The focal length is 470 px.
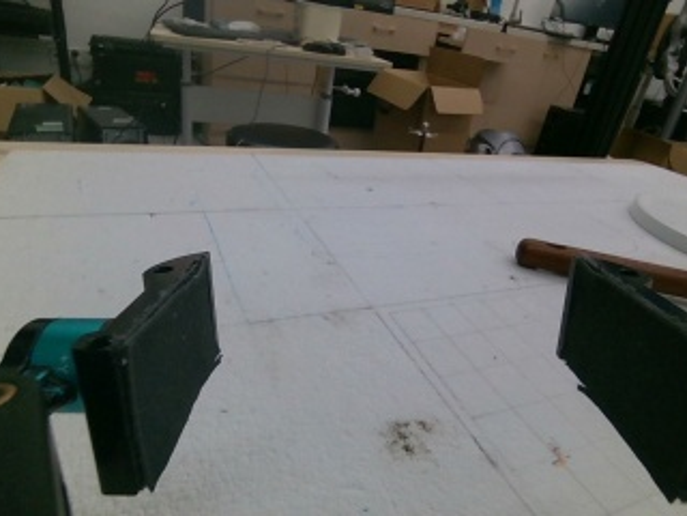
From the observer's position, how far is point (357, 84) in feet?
8.500

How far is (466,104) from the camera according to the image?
2197mm

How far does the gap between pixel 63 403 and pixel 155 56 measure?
92.62 inches

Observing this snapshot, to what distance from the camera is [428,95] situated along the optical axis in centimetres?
220.4

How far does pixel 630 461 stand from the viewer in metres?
0.173

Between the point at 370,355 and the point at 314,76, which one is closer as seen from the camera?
the point at 370,355

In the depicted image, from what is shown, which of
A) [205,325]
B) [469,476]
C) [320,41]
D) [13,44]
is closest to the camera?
[205,325]

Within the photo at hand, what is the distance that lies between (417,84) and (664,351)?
2.349 meters

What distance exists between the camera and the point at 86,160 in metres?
0.370

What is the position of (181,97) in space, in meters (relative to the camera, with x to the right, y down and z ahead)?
(-0.663, -0.654, 1.899)

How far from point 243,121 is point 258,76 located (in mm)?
261

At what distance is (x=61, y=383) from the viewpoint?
0.236ft

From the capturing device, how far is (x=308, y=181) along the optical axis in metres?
0.397

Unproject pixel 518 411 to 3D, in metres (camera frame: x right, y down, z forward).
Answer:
(0.071, 0.062, 0.188)

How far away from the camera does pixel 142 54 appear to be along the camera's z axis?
208.1 centimetres

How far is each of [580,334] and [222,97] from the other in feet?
6.684

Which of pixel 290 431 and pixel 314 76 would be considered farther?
pixel 314 76

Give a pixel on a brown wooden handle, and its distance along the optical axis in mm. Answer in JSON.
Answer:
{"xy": [685, 284], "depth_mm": 284}
